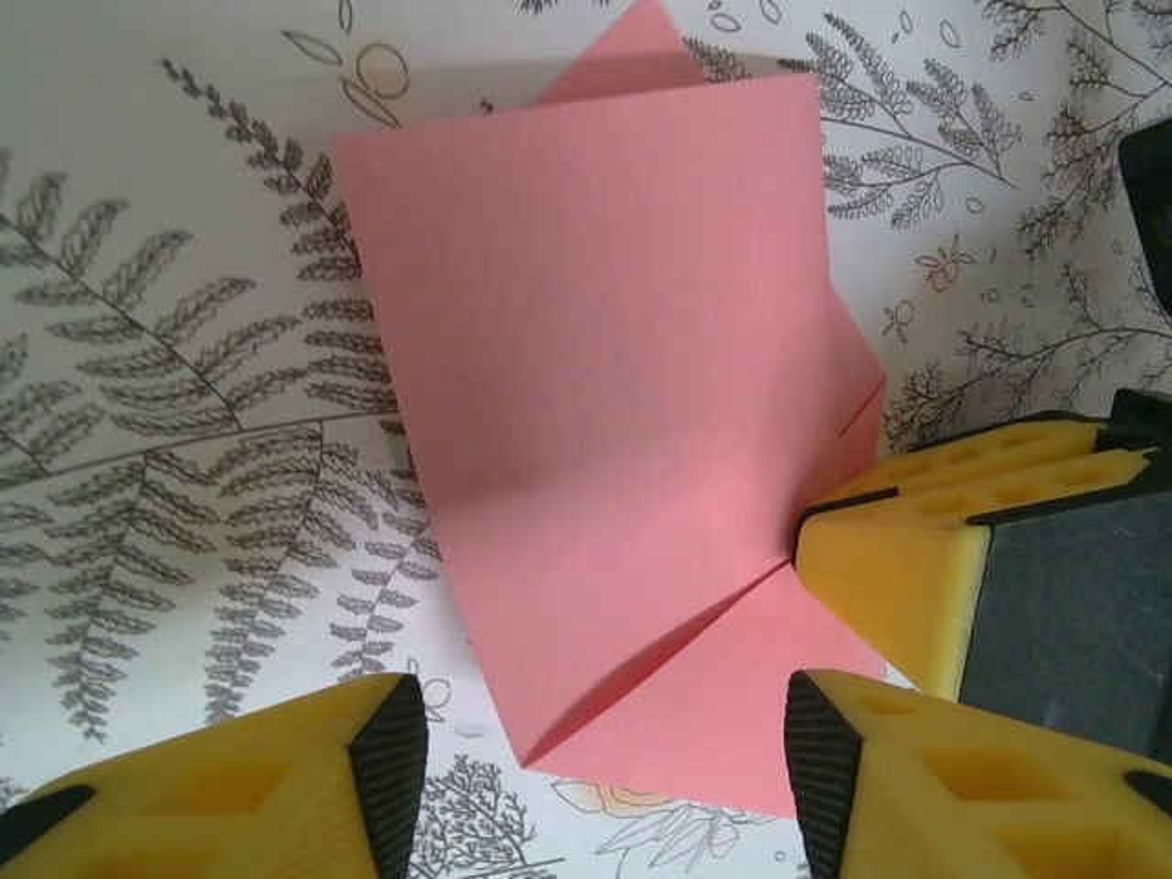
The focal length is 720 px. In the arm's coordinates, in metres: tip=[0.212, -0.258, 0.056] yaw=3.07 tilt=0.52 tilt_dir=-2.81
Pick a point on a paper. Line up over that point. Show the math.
Paper: pixel (636, 376)
Where the gripper would land: (498, 584)
Gap right in the image ≈ 0.027 m
Gap up in the image ≈ 0.035 m
Image right, in the arm's axes = (cos(yaw), sin(yaw)) = (cos(3.07), sin(3.07)) = (-0.997, 0.072)
Image up, in the arm's axes = (-sin(yaw), cos(yaw)) = (-0.072, -0.997)
Move = gap right · image right + gap up · image up = 0.027 · (-0.997, 0.072) + 0.035 · (-0.072, -0.997) = (-0.029, -0.033) m
Goal = tip + move = (0.212, -0.258) + (-0.029, -0.033) = (0.183, -0.291) m
Distance to move = √((-0.029)² + (-0.033)²) = 0.044 m
Lined up already (within 0.02 m)? 0.044 ≥ 0.02, so no
